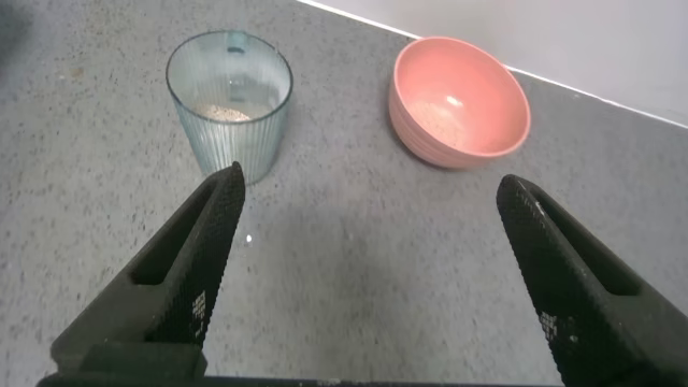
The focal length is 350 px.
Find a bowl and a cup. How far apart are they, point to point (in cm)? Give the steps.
Bowl: pixel (460, 99), depth ~ 39.9 cm
Cup: pixel (229, 102), depth ~ 31.2 cm
Difference in the image plane ~ 23.9 cm
Depth difference = 39.9 - 31.2 = 8.7 cm
Straight-line distance = sqrt(difference in the image plane**2 + depth difference**2) = sqrt(23.9**2 + 8.7**2) = 25.4 cm
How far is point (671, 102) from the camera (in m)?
0.504
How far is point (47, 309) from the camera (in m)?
0.246
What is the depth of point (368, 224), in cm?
33.5
